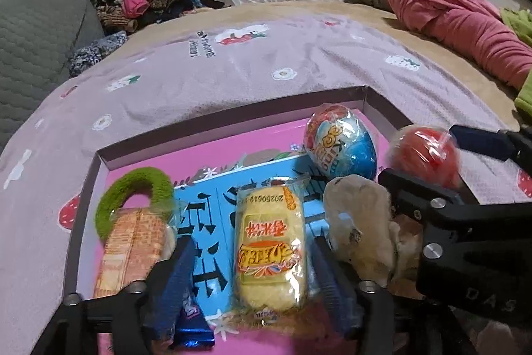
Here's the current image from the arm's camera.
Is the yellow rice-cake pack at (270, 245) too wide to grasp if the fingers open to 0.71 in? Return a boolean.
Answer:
true
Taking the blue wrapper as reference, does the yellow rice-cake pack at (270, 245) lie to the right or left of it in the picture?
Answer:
right
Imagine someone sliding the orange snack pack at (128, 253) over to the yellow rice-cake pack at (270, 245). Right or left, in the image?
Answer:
right
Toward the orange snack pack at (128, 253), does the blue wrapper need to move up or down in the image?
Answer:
up
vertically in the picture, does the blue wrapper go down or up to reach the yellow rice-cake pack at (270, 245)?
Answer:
up
